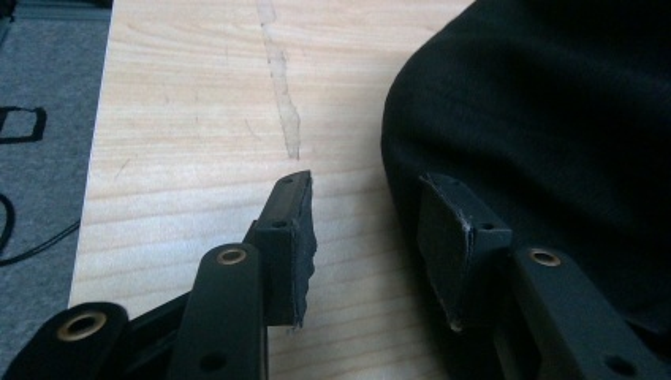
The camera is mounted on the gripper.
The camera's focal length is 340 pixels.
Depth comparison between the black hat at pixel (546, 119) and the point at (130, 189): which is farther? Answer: point at (130, 189)
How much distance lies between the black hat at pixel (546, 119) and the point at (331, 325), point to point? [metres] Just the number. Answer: 0.099
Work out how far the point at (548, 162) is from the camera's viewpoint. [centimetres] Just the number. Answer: 11.0
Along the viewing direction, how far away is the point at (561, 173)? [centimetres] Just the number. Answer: 10.8
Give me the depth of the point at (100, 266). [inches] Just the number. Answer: 4.6
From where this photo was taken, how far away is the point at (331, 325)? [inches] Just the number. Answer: 4.7
